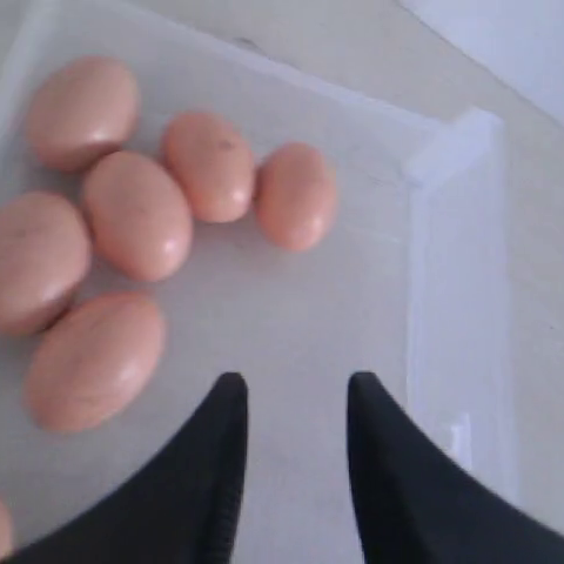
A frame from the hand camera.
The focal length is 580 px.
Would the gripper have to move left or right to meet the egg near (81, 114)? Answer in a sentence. To line up with the egg near (81, 114), the gripper must shift left.
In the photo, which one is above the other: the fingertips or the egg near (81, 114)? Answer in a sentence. The egg near (81, 114) appears above the fingertips in the photo.
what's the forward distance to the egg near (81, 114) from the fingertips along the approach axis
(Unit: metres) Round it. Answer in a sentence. The approach-axis offset between the TCP and the egg near (81, 114) is 0.15 metres.
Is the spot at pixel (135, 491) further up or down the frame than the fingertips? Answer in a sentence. In the frame, the spot at pixel (135, 491) appears further down.
